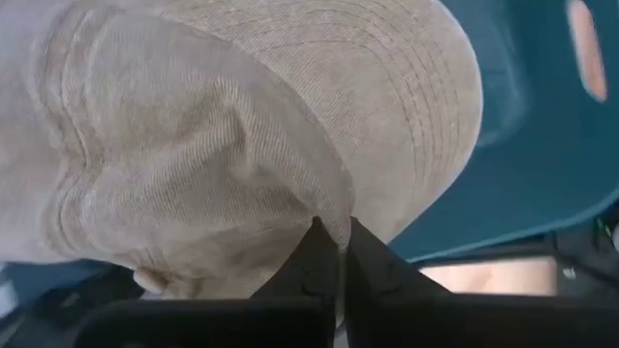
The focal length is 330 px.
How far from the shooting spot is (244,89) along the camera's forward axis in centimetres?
10.8

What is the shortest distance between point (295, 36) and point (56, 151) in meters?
0.105

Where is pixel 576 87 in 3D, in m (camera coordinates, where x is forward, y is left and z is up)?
(0.225, -0.183, 0.060)

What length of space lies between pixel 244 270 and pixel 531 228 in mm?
193

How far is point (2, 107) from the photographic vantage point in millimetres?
124

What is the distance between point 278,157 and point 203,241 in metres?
0.047

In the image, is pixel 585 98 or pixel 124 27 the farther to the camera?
pixel 585 98

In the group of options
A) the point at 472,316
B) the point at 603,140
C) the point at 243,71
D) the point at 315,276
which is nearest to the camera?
the point at 472,316

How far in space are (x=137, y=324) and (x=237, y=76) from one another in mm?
91

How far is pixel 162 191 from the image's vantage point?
0.119m

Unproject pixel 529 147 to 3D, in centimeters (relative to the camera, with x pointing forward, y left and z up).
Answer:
(25.7, -17.2, 2.1)

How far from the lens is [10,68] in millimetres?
121

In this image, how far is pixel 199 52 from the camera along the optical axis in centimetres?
11.5

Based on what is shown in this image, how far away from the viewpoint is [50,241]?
0.129 m

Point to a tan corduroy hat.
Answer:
(235,124)

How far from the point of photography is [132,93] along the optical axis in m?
0.118

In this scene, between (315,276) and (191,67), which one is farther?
(191,67)

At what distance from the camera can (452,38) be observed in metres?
0.120
